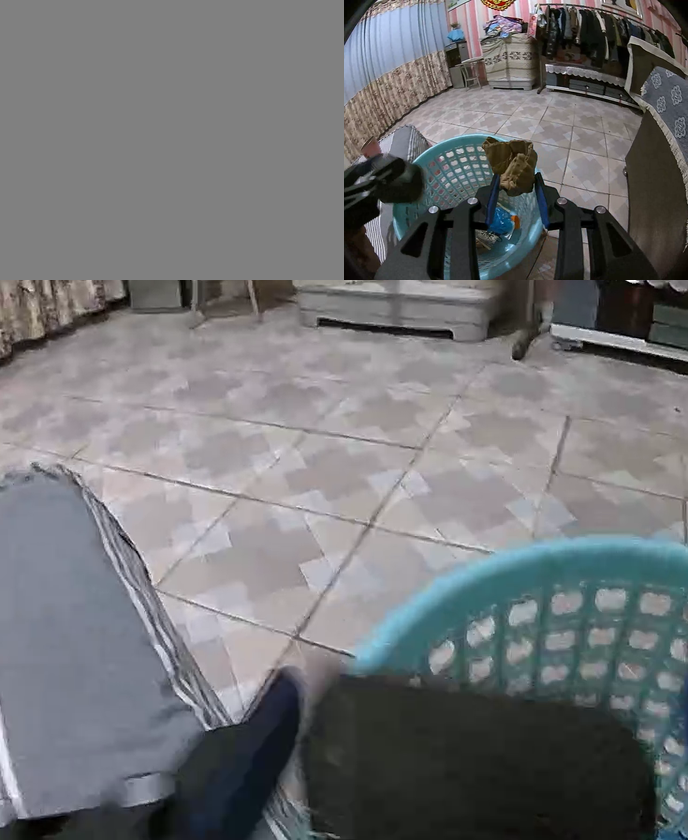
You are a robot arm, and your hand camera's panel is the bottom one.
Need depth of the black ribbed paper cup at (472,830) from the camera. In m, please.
0.082 metres
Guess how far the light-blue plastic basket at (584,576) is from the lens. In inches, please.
9.9 inches
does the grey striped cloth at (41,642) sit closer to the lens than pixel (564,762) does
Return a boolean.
false
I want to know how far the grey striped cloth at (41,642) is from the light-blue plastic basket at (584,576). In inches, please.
10.6 inches
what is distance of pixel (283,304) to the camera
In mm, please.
2373 millimetres
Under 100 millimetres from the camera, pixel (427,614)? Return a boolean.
false
